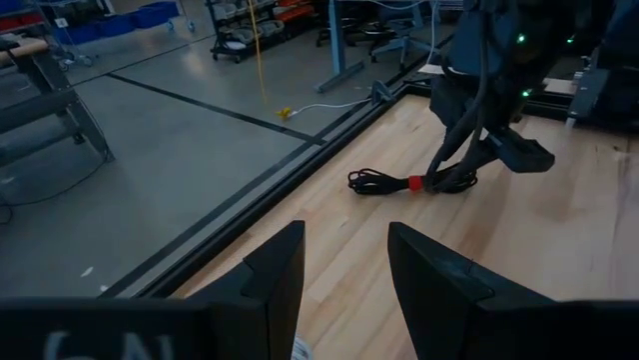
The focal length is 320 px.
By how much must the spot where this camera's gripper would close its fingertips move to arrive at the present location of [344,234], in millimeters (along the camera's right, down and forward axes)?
(20, 48, 314)

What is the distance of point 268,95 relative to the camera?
302.8cm

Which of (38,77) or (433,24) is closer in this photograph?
(38,77)

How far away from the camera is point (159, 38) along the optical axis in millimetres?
5002

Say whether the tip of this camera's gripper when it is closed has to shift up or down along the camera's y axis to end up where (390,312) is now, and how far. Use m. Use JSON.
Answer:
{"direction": "down", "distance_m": 0.113}

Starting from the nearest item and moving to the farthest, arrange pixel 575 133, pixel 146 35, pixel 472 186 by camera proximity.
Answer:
1. pixel 472 186
2. pixel 575 133
3. pixel 146 35

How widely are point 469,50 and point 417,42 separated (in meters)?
3.35

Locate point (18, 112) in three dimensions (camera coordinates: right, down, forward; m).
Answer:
(-1.742, -0.406, 1.838)

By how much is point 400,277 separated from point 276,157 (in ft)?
6.91

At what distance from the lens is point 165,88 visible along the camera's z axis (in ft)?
11.33

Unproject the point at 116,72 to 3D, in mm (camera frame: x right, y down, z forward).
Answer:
(-2647, -1425, 4123)

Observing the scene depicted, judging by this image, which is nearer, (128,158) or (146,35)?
(128,158)

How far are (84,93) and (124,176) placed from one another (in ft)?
7.20

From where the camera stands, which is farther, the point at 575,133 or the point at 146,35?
the point at 146,35

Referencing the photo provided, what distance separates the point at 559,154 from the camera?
1.639 ft

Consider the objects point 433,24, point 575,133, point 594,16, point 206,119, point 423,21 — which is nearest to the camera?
point 594,16

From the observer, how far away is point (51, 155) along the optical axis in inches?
96.83

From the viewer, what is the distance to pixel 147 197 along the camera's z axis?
1.94 metres

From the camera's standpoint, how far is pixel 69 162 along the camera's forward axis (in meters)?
2.35

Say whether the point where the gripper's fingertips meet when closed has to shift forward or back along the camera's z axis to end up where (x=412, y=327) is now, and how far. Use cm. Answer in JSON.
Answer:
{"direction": "back", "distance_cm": 2.3}

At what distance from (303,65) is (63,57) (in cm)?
346.3

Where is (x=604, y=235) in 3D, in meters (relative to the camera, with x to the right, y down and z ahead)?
(0.330, 0.061, 0.373)

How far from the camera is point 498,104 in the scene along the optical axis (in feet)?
1.09

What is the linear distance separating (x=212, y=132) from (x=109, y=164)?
2.469 ft

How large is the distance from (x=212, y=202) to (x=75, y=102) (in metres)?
1.18

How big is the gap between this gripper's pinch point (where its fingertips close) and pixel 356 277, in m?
0.28

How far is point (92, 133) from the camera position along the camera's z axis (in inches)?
87.30
